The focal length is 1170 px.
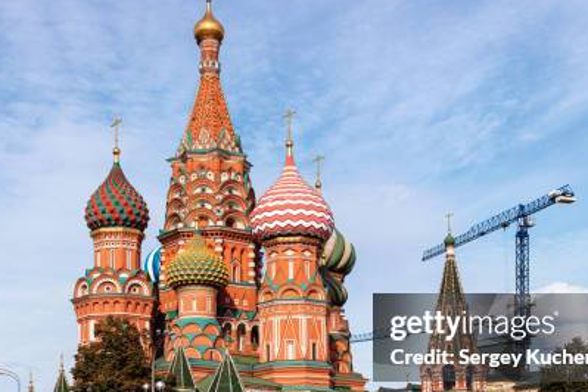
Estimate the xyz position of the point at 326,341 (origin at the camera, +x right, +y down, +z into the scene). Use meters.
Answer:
(2.16, 9.69, 77.71)

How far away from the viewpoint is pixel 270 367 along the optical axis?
3003 inches

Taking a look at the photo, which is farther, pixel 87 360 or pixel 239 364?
pixel 239 364

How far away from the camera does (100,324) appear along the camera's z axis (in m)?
62.4

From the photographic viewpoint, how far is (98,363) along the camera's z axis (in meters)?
59.6

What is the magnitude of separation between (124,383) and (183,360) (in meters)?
17.3

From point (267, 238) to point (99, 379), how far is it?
23.4 meters

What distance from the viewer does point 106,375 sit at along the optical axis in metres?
58.5

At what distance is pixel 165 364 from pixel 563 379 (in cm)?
2590

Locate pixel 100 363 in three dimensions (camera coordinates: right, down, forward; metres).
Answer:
(-9.87, 8.55, 59.43)

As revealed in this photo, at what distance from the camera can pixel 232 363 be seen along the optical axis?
71549 mm

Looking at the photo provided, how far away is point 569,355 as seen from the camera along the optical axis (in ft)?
239

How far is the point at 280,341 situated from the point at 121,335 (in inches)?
719

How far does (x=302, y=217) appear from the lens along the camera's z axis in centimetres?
7900

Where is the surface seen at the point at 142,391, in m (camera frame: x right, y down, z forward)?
(-7.77, 9.99, 59.45)

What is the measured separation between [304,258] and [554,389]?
1846 centimetres

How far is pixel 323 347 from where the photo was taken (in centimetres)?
7732

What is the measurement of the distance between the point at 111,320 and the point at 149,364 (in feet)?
13.1

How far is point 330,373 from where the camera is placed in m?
78.0

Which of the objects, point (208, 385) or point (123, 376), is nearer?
point (123, 376)
